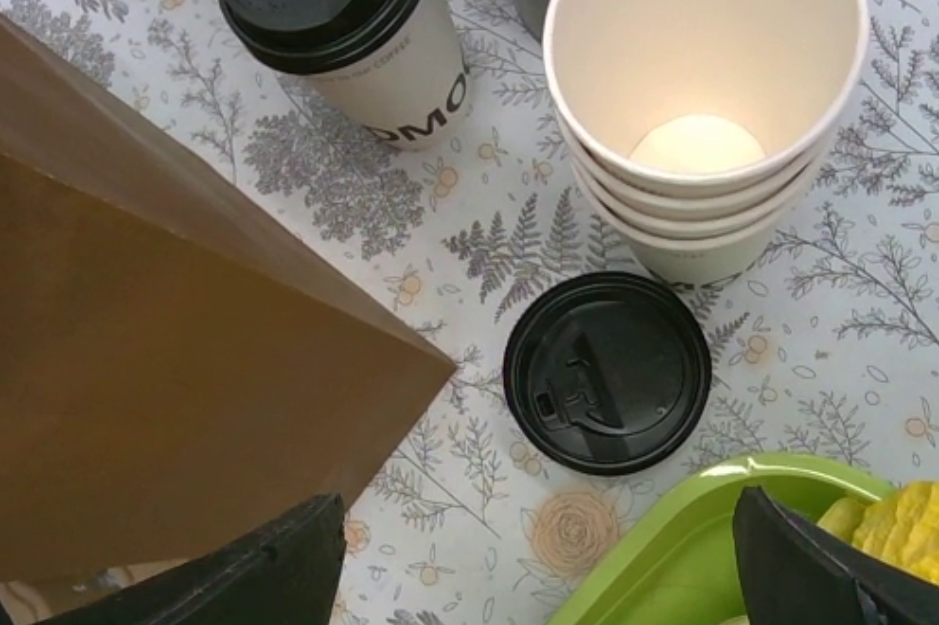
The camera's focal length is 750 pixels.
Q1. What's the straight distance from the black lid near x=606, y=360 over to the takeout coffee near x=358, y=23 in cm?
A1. 17.2 centimetres.

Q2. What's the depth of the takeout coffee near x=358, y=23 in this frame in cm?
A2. 28.3 centimetres.

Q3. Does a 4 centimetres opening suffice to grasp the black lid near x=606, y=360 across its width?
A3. No.

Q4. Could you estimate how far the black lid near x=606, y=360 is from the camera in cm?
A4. 34.5 centimetres.

